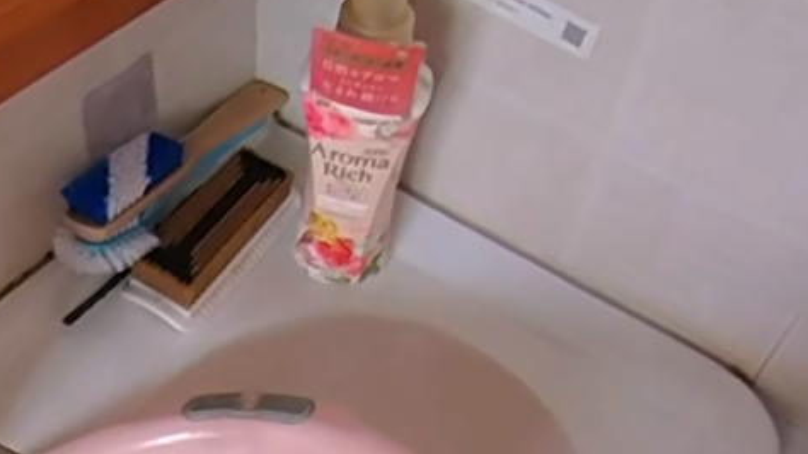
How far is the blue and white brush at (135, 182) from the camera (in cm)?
74.7
